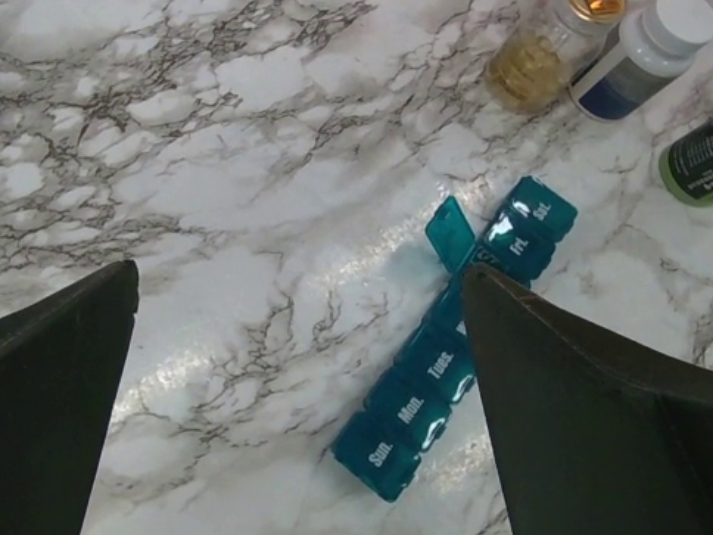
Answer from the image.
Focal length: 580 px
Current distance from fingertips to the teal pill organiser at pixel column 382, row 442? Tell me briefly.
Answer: It's 0.17 meters.
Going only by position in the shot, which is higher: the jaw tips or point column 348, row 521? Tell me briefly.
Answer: The jaw tips are higher in the shot.
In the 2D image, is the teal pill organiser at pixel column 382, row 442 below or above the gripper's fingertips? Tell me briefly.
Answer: The teal pill organiser at pixel column 382, row 442 appears below the gripper's fingertips in the 2D image.
